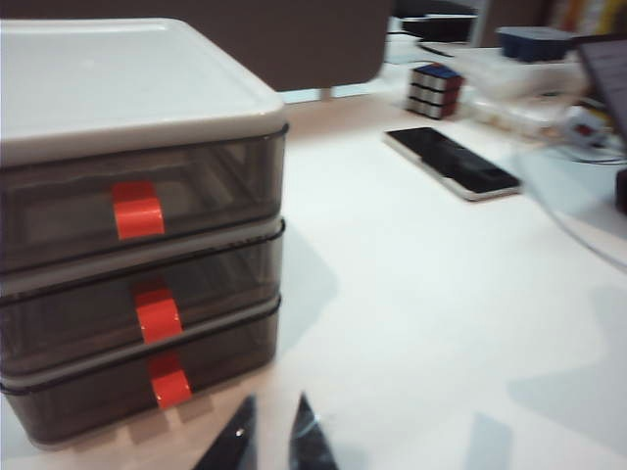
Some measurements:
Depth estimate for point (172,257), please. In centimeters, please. 19 centimeters
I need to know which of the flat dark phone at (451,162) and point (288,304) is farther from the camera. the flat dark phone at (451,162)
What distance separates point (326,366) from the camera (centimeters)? 27 centimeters
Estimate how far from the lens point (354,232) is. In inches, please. 15 inches
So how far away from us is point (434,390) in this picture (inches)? 10 inches
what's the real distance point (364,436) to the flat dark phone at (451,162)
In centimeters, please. 35 centimeters
